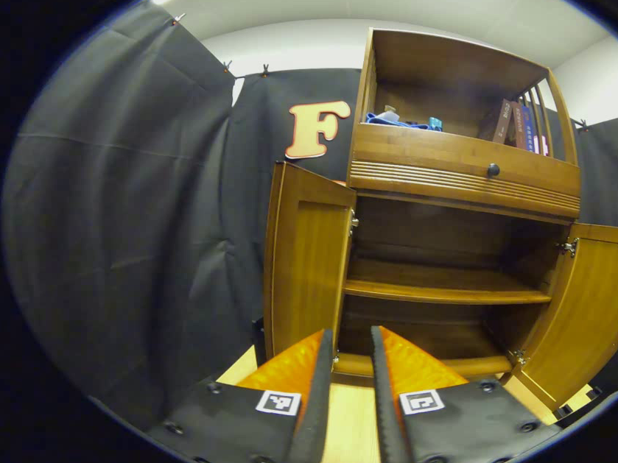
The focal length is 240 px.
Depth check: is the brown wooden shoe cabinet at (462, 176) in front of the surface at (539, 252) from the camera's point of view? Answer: Yes
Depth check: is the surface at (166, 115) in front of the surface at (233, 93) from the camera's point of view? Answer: Yes
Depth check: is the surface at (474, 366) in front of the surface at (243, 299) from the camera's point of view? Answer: Yes
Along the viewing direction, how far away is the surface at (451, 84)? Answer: About 61.1 cm
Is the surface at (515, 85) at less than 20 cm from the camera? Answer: No
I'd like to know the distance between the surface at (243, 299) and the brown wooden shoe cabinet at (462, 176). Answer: About 108.8 cm
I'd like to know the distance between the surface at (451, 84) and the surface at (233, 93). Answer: About 110.4 cm
